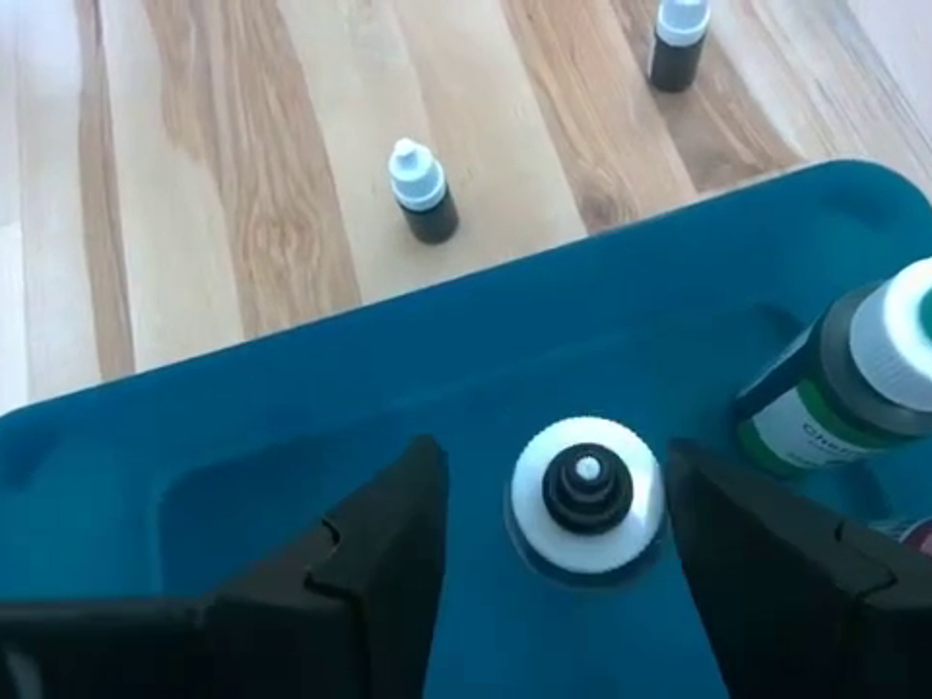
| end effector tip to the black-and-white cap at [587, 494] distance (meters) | 0.01 |
